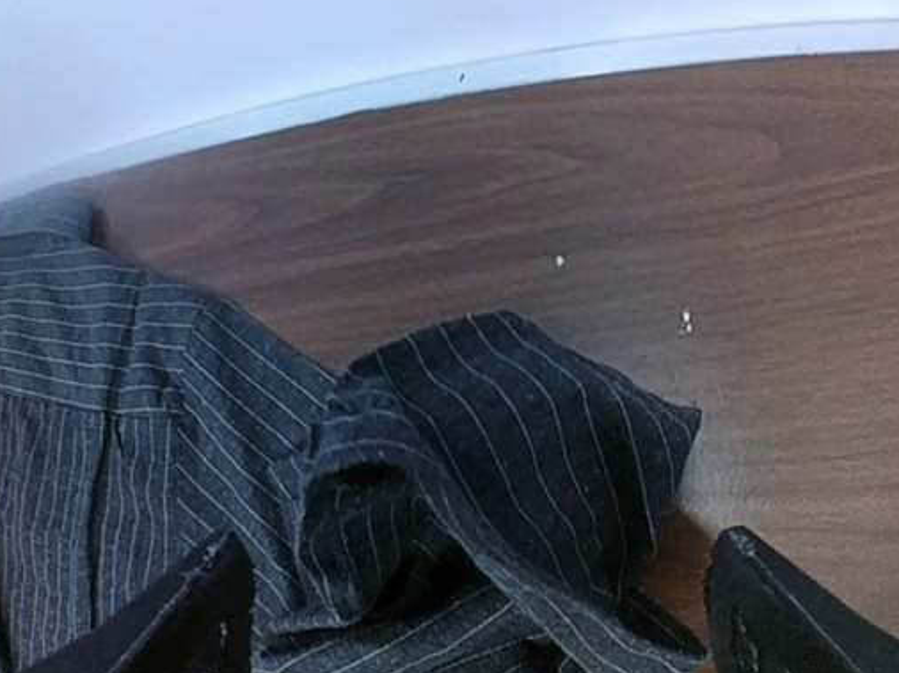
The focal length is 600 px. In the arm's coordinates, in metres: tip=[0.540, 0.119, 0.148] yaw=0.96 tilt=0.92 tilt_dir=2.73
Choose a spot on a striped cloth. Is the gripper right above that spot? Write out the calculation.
Striped cloth: pixel (448, 508)
Spot straight below the gripper: (526, 564)
Offset right in the image ~ -0.015 m
Offset up in the image ~ 0.014 m
Image right, in the arm's axes = (cos(yaw), sin(yaw)) = (cos(0.96), sin(0.96)) = (0.574, 0.819)
Image up, in the arm's axes = (-sin(yaw), cos(yaw)) = (-0.819, 0.574)
Move = offset right * image right + offset up * image up = -0.015 * (0.574, 0.819) + 0.014 * (-0.819, 0.574) = (-0.020, -0.004) m
Goal = tip + move = (0.540, 0.119) + (-0.020, -0.004) = (0.520, 0.115) m
Distance to move = sqrt((-0.020)**2 + (-0.004)**2) = 0.02040 m
Lined up (within 0.02 m)? 0.02040 >= 0.02, so no
